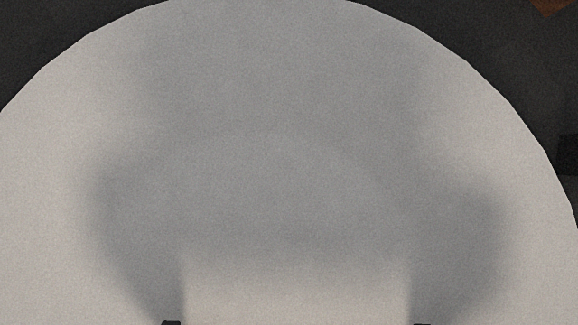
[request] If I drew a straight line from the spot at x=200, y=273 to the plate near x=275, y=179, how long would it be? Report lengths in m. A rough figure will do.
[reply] 0.05 meters
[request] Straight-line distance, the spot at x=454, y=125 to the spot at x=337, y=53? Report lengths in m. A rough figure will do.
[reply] 0.05 meters
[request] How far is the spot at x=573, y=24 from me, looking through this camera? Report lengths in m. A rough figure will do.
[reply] 0.16 meters
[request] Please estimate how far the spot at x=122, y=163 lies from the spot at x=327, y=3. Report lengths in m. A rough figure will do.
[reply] 0.11 meters
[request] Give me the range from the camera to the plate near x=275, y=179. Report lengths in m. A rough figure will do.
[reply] 0.16 meters
